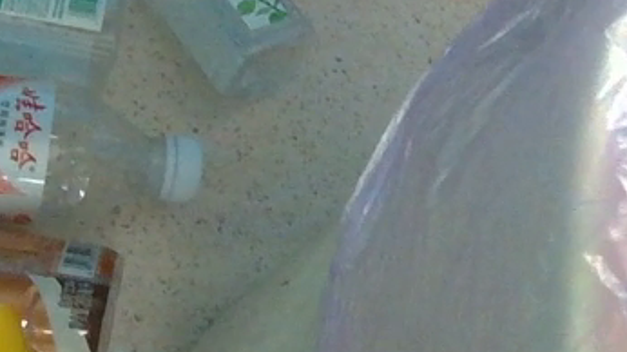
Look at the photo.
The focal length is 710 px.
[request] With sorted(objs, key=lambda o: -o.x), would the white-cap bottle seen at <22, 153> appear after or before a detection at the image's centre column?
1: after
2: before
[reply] 1
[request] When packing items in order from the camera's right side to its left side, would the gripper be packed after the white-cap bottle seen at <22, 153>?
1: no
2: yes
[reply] 1
